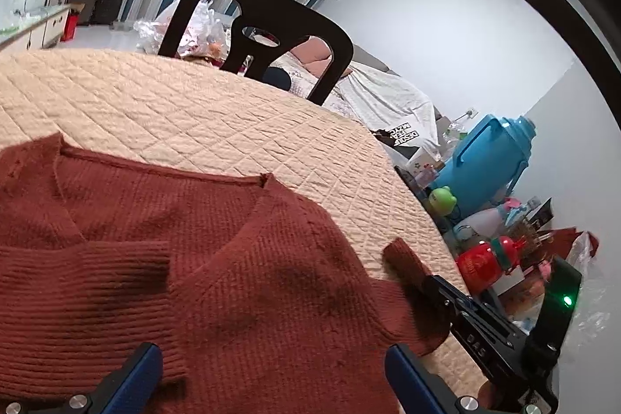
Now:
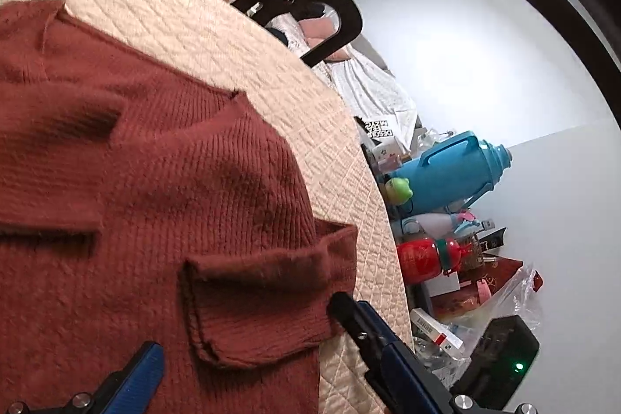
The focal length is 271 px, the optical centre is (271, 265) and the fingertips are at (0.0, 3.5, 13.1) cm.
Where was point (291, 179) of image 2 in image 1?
[343, 256]
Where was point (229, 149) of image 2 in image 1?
[277, 250]
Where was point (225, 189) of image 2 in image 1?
[285, 292]
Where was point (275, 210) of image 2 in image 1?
[336, 293]
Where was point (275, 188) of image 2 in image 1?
[330, 272]
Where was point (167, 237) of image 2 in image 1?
[246, 357]
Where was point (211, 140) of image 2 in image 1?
[258, 246]
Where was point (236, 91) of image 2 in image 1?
[264, 176]
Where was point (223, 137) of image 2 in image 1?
[268, 239]
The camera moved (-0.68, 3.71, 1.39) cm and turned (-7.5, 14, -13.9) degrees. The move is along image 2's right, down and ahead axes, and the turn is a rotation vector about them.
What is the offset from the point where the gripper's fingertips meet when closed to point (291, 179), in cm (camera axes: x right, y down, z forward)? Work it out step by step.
Same point in image 1: (343, 256)
Lens distortion: too large to triangulate
Depth ≈ 18.6 cm
Right of the camera ≈ 1.5 cm
Down from the camera ≈ -6.2 cm
From the fingertips = (right, down, depth) − fingertips = (1.5, -6.2, 18.6) − (0.0, 3.5, 13.1) = (1.5, -9.7, 5.5) cm
If I closed now, would that point be between the fingertips? no
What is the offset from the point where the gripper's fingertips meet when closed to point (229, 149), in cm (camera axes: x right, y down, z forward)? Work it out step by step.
Same point in image 1: (277, 250)
Lens distortion: too large to triangulate
Depth ≈ 15.9 cm
Right of the camera ≈ -2.6 cm
Down from the camera ≈ -7.3 cm
From the fingertips = (right, down, depth) − fingertips = (-2.6, -7.3, 15.9) − (0.0, 3.5, 13.1) = (-2.6, -10.8, 2.8) cm
If I closed now, would that point be between the fingertips? no
